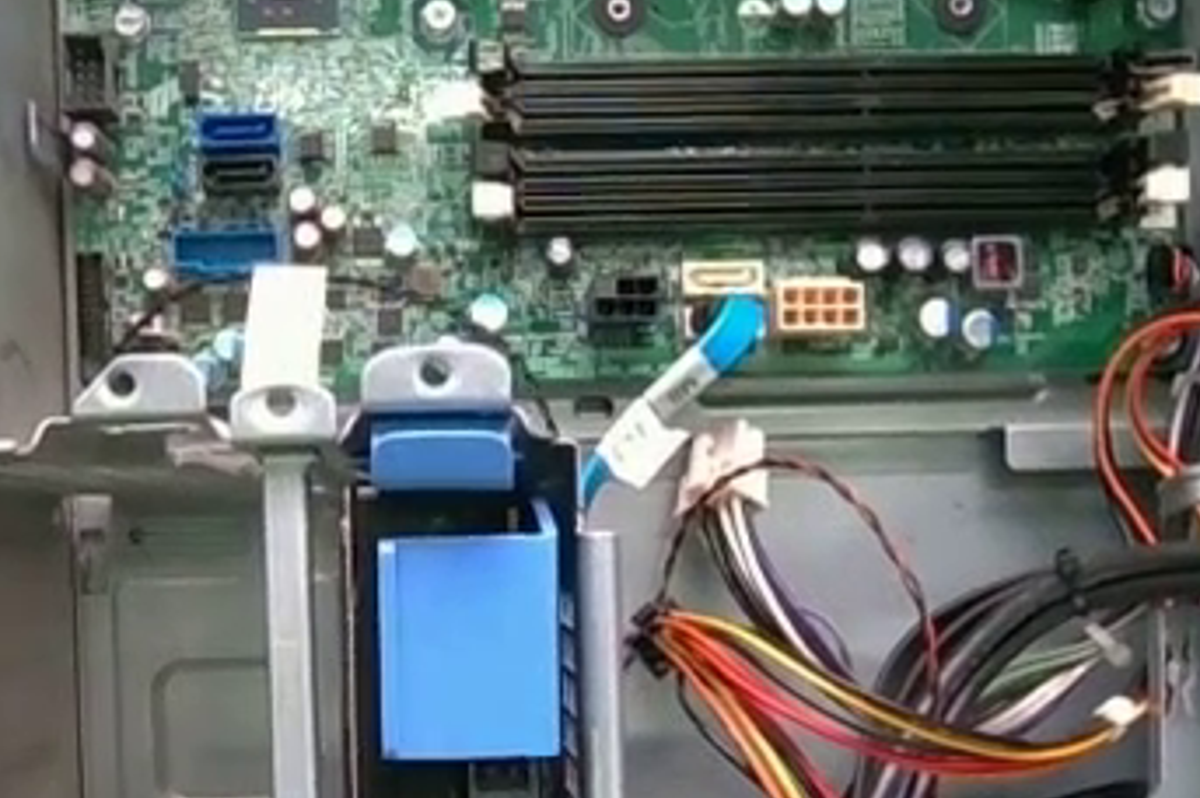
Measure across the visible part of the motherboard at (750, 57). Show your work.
Physical size ≈ 23.5 cm
Endpoints: (68, 57), (1173, 57)
Apparent size = 1173 − 68 = 1105 px
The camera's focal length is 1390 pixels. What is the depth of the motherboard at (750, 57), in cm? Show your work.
Distance = focal length × physical size / apparent size = 1390 × 23.5 / 1105 = 29.6 cm
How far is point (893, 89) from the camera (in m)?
0.296
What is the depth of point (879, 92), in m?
0.295
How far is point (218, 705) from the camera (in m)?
0.317
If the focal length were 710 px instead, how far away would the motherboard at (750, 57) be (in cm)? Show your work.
Distance = focal length × physical size / apparent size = 710 × 23.5 / 1105 = 15.1 cm
